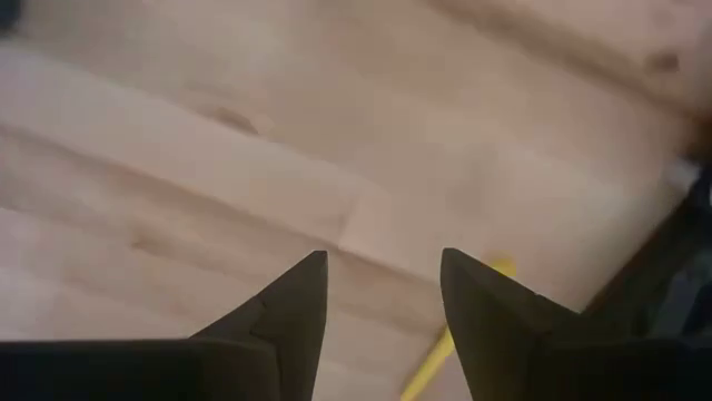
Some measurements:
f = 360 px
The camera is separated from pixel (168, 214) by 202 millimeters.
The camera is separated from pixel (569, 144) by 183 millimeters.
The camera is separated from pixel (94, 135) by 182 millimeters.
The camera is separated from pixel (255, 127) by 179 millimeters.
